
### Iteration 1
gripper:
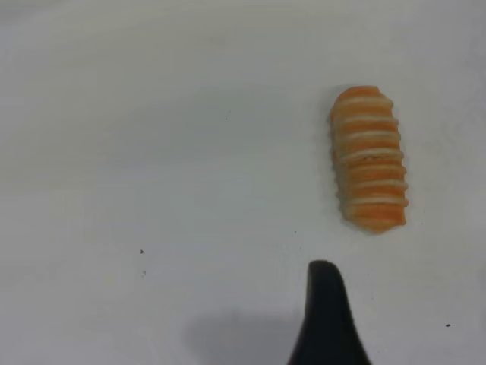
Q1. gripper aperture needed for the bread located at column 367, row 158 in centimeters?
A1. It's about 6.7 centimetres across.

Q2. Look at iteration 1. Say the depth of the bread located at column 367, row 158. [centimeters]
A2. Close to 44.0 centimetres.


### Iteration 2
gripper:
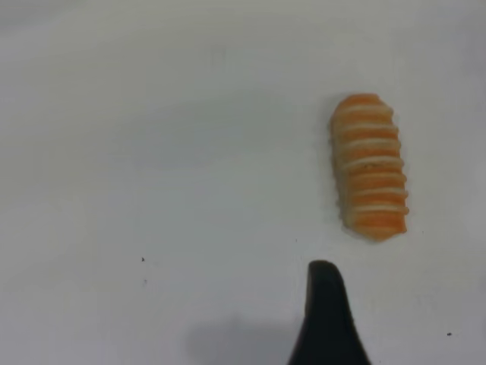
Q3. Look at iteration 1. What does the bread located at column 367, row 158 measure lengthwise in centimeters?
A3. Approximately 14.9 centimetres.

